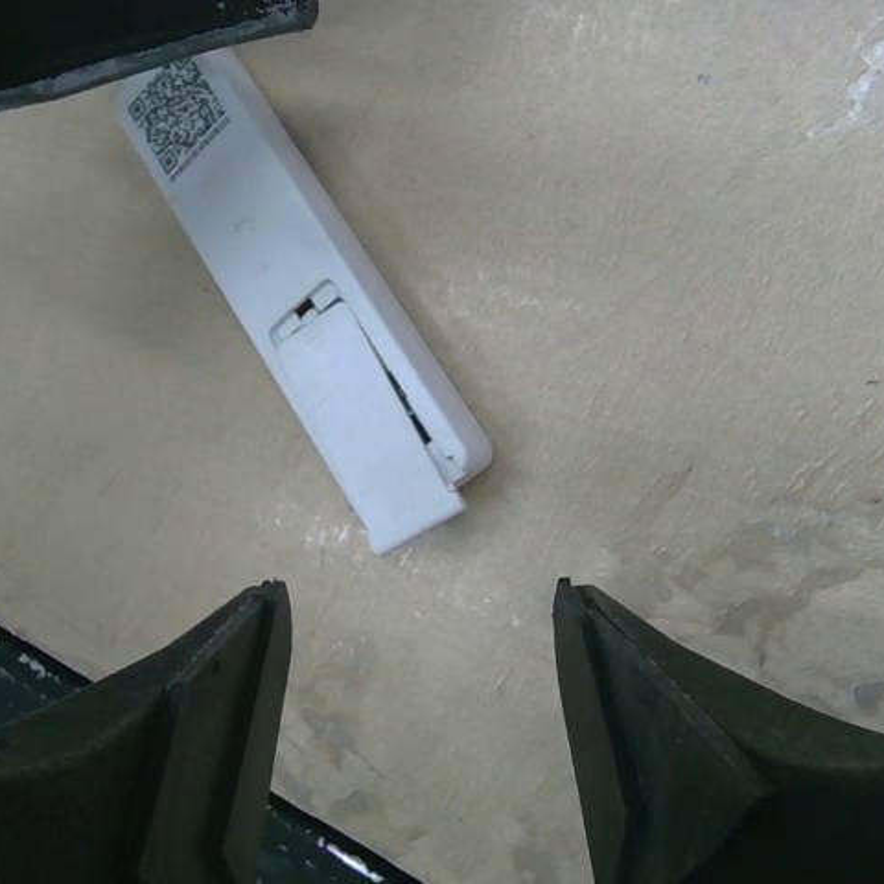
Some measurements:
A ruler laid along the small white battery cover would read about 63 mm.
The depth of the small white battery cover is 202 mm.
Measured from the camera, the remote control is 210 mm away.
